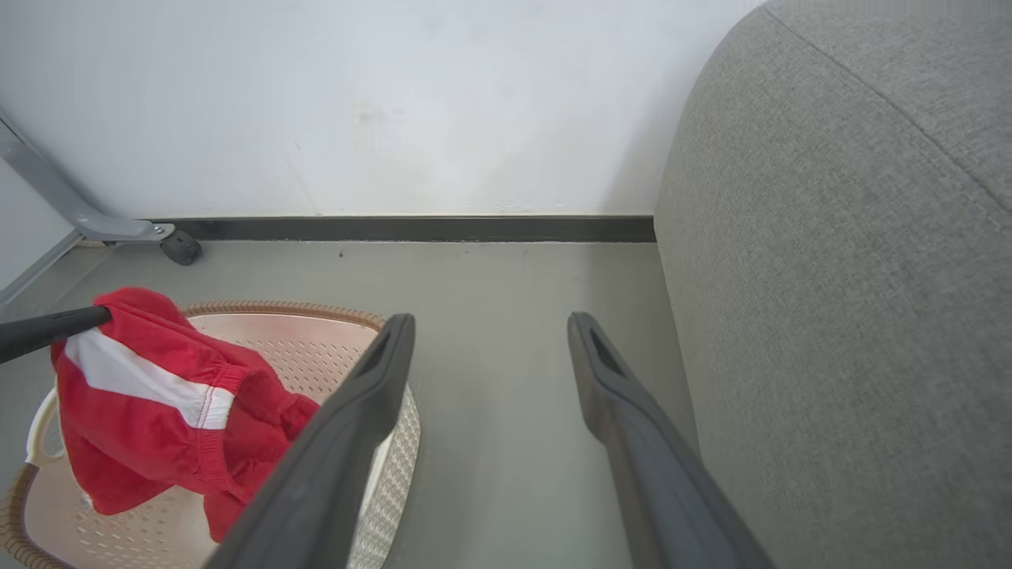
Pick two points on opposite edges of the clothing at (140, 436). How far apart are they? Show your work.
Physical size: about 12.7 cm
Endpoints: (92, 503), (213, 338)
Size in the image = sqrt((213 - 92)^2 + (503 - 338)^2) = 205 px
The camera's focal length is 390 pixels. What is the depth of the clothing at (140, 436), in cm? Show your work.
Distance from the camera = focal length * physical size / size in the image = 390 * 12.7 / 205 = 24.2 cm
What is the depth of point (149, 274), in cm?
67.7
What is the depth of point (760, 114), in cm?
22.6
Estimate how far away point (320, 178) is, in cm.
58.0
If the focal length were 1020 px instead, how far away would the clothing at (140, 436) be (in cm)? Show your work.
Distance from the camera = focal length * physical size / size in the image = 1020 * 12.7 / 205 = 63.2 cm
